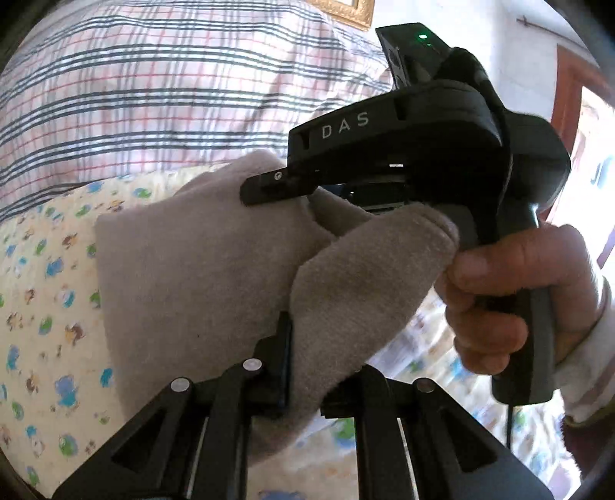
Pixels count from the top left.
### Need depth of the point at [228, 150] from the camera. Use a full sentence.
Measured from the camera, the point at [228, 150] is 37.8 cm away.

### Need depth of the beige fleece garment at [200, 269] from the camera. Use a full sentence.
Measured from the camera, the beige fleece garment at [200, 269] is 13.3 cm away.

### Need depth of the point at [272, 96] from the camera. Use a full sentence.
Measured from the camera, the point at [272, 96] is 35.5 cm away.

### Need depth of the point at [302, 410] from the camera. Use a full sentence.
Measured from the camera, the point at [302, 410] is 7.2 cm away.

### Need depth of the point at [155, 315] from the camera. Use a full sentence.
Measured from the camera, the point at [155, 315] is 12.1 cm away.

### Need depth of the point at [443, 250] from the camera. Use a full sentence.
Measured from the camera, the point at [443, 250] is 7.1 cm away.

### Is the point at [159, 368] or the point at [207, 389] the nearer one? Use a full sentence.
Of the point at [159, 368] and the point at [207, 389], the one in front from the camera's view is the point at [207, 389].

